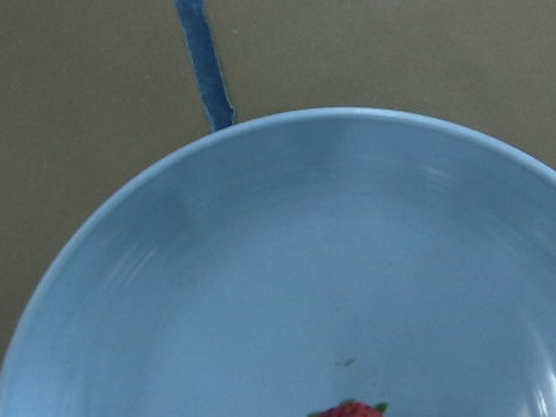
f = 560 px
[request] What's the as-the-crow-flies distance from the pale-blue plate located at x=281, y=278 to point x=250, y=142? Reply in plain English.
[reply] Looks like 45 millimetres.
[request] distance point x=358, y=279 and point x=489, y=362
Reply in plain English.
[reply] About 46 millimetres, straight-line.
[request] Looking at this photo, what's the depth of the pale-blue plate located at x=281, y=278? Reply in plain English.
[reply] The depth is 179 millimetres.
[request] At what distance from the camera does point x=287, y=304 appear? Reply in plain English.
[reply] Estimated at 179 millimetres.
[request] Where along the depth axis is point x=250, y=142, counting from the camera? Reply in plain English.
[reply] That's 166 millimetres.
[request] Report the depth value at point x=181, y=248. Reply in plain English.
[reply] 181 millimetres, roughly.
[request] Please give distance of point x=394, y=222 from point x=287, y=304. Reply in plain English.
[reply] Around 43 millimetres, point to point.
